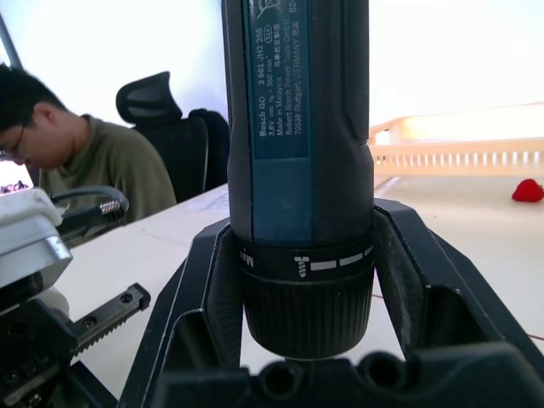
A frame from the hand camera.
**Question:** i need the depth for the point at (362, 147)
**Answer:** 7.5 centimeters

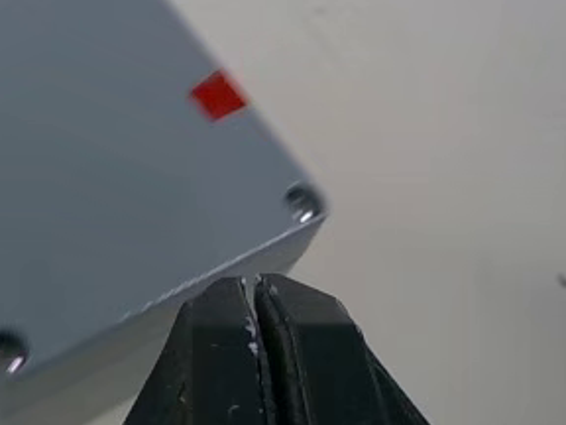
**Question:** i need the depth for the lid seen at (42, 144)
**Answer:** 13.3 centimeters

